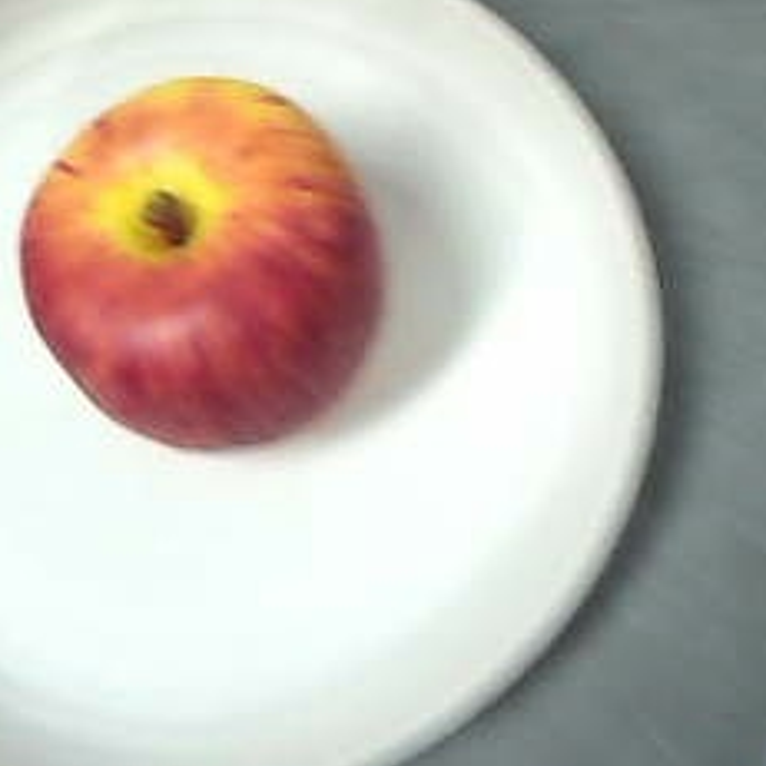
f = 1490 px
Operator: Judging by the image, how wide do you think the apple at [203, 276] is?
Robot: It's about 65 mm across.
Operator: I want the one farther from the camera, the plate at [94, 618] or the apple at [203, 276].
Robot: That would be the plate.
